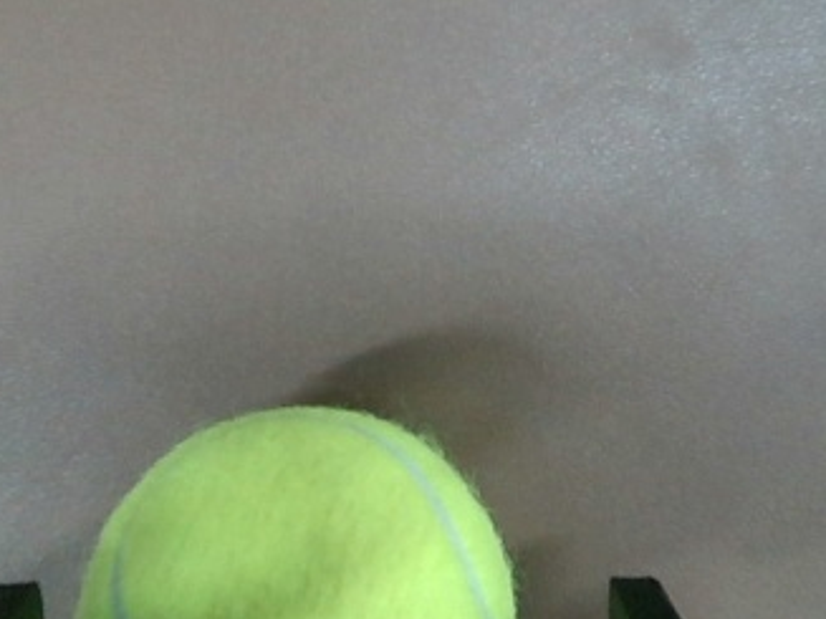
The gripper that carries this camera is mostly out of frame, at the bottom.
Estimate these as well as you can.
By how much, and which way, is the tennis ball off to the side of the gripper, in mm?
2 millimeters left
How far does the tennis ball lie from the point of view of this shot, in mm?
129 millimeters
